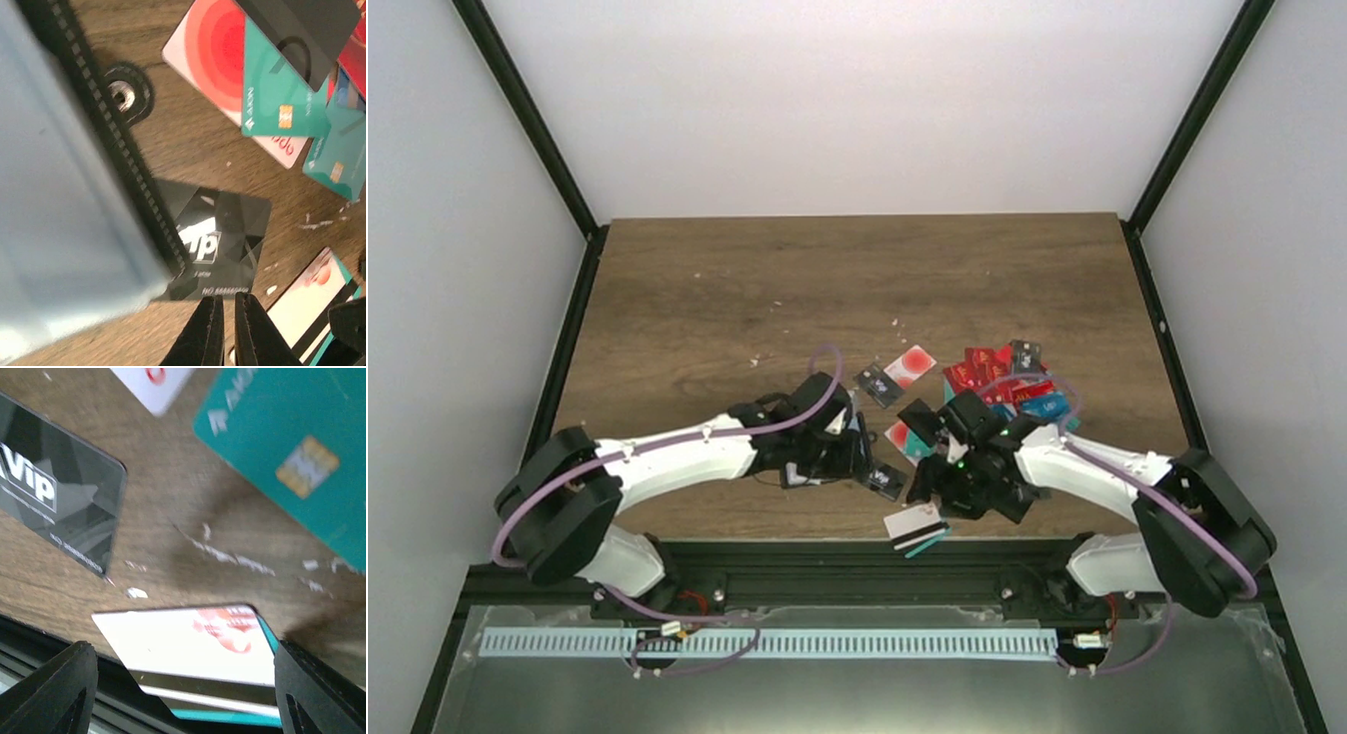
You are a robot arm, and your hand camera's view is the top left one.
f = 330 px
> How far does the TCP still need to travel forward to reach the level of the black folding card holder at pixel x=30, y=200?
1.1 cm
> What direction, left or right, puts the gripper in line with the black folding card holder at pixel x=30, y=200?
Left
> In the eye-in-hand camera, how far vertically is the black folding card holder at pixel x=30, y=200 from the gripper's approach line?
3.1 cm up
